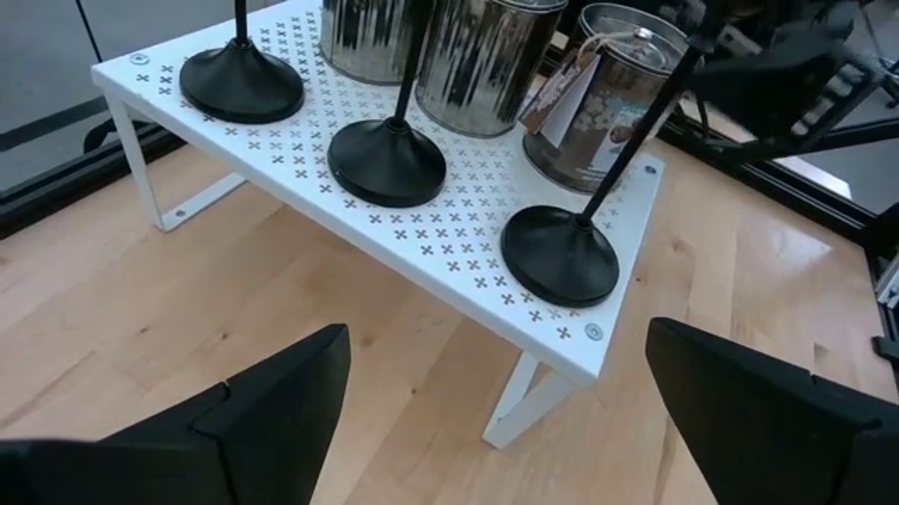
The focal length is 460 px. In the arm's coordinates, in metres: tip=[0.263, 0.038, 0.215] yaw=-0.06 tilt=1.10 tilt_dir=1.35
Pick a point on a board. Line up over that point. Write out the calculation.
Board: at (464, 267)
Going straight down, the gripper lands: below the image
Error right in the image ~ 0.020 m
Error up in the image ~ 0.095 m
Image right, in the arm's axes = (cos(yaw), sin(yaw)) = (cos(-0.06), sin(-0.06)) = (0.998, -0.060)
Image up, in the arm's axes = (-sin(yaw), cos(yaw)) = (0.060, 0.998)
Move = error right * image right + error up * image up = 0.020 * (0.998, -0.060) + 0.095 * (0.060, 0.998) = (0.026, 0.094) m
Goal = tip + move = (0.263, 0.038) + (0.026, 0.094) = (0.289, 0.132) m
Distance to move = sqrt(0.026**2 + 0.094**2) = 0.098 m
Lined up to begin with (within 0.02 m)? 0.098 >= 0.02, so no
